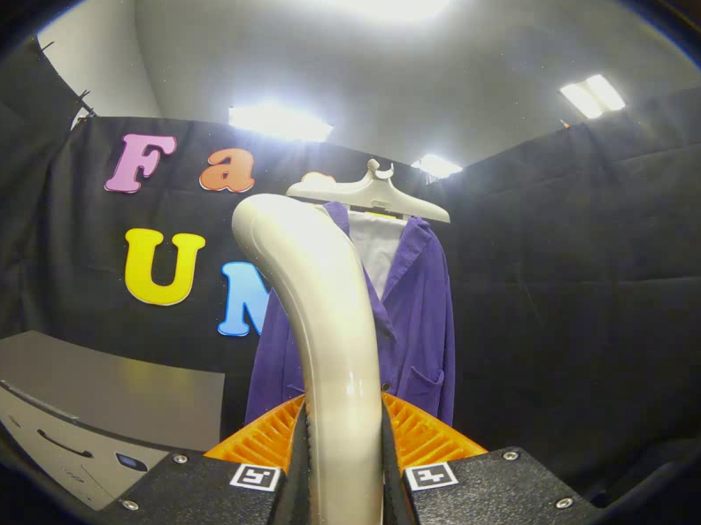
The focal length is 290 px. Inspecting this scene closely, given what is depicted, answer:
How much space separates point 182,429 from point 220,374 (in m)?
0.230

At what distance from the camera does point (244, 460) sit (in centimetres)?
7.1

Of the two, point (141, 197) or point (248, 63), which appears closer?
point (141, 197)

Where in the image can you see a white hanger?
(371,194)

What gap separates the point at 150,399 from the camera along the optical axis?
1.114 feet

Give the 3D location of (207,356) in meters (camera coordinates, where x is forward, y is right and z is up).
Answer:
(0.883, -0.502, -0.378)

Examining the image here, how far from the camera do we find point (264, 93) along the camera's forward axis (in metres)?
2.179

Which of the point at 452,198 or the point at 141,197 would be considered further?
the point at 452,198

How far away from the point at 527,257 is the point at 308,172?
959 millimetres

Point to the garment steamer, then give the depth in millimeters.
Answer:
(327, 321), 117 millimeters

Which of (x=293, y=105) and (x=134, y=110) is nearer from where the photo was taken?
(x=134, y=110)

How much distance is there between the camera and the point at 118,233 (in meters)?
0.797

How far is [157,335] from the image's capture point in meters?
0.813

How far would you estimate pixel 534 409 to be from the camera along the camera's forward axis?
62.9 centimetres

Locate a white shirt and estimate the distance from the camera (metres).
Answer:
[381,247], 0.583 metres

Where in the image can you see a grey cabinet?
[106, 406]

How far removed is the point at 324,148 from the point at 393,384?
1.200m

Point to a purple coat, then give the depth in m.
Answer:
(419, 312), 0.556 m

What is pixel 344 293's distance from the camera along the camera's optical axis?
12.5 centimetres

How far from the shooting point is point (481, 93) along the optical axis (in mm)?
1905

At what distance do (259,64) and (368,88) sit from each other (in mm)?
978

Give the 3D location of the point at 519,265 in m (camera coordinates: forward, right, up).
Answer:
(0.869, 0.573, -0.008)
